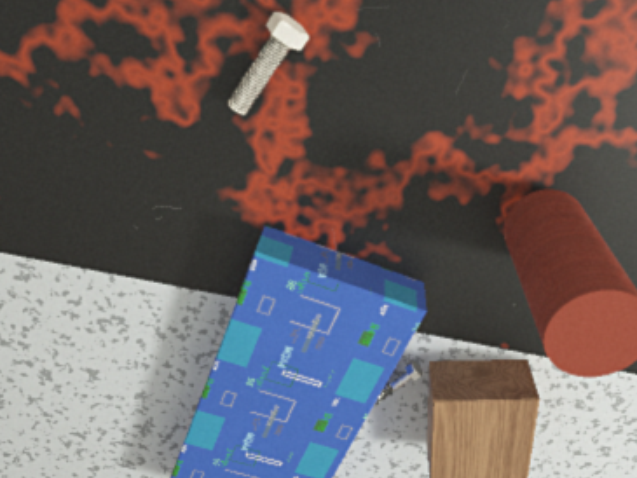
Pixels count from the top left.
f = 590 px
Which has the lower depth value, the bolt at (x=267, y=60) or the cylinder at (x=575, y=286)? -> The cylinder
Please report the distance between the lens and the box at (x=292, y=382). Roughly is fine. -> Around 27 cm
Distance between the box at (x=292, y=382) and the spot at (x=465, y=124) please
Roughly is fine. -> Around 14 cm
